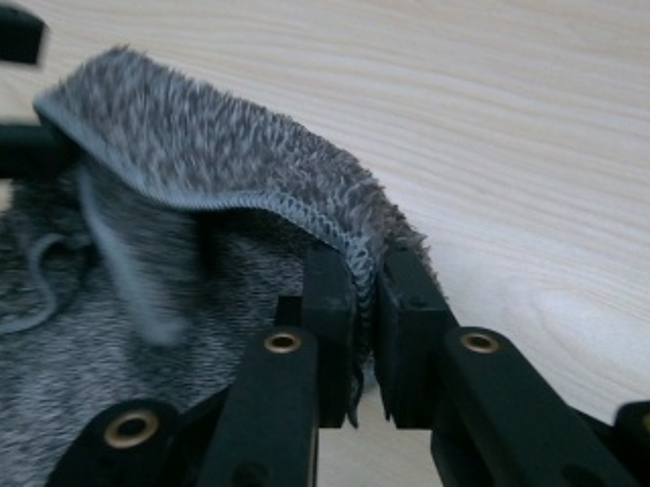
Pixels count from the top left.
Input: camera to the stitched hem at pixel x=336, y=238 distance pls
I need it in cm.
Output: Around 10.1 cm.
Input: Is the camera more than 10 cm away from the spot at x=529, y=82? Yes or no?
Output: yes
Input: hey which is further back, the spot at x=508, y=254 or the spot at x=362, y=301
Output: Farther: the spot at x=508, y=254
Input: Depth reading at the spot at x=330, y=74 (cm)?
Output: Approximately 26.4 cm.
Input: nearer the camera? the spot at x=210, y=145 or the spot at x=167, y=394
Output: The closer one is the spot at x=210, y=145.
Input: What depth does the camera see the spot at x=535, y=161 at (cm)?
Output: It's about 21.7 cm away.
